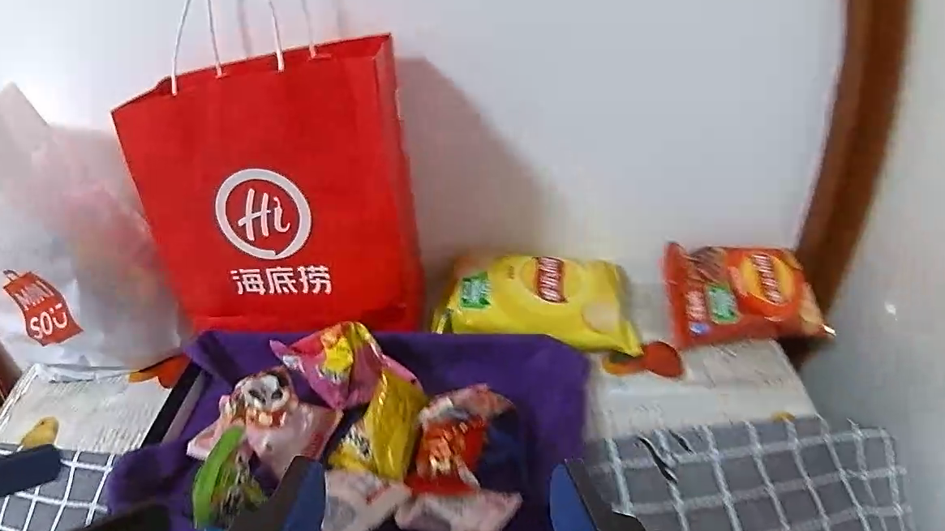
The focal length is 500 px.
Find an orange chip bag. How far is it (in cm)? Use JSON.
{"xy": [723, 292], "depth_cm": 44.9}
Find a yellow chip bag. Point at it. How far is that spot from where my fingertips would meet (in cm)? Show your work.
Where the fingertips would meet: pixel (442, 479), depth ≈ 12.9 cm
Yellow chip bag: pixel (565, 299), depth ≈ 45.8 cm
Ahead = object depth − fingertip depth = 45.8 − 12.9 = 32.9 cm
Right of the fingertips ≈ 11.8 cm
Down from the fingertips ≈ -7.6 cm
Distance = √(ahead² + right² + down²) = √(32.9² + 11.8² + (-7.6)²) = 35.8 cm
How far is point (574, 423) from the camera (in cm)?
35.9
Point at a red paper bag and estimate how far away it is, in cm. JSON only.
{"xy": [268, 168], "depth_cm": 35.1}
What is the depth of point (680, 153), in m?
0.438
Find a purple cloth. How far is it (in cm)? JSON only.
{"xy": [539, 372], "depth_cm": 41.1}
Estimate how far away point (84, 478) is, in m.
0.355
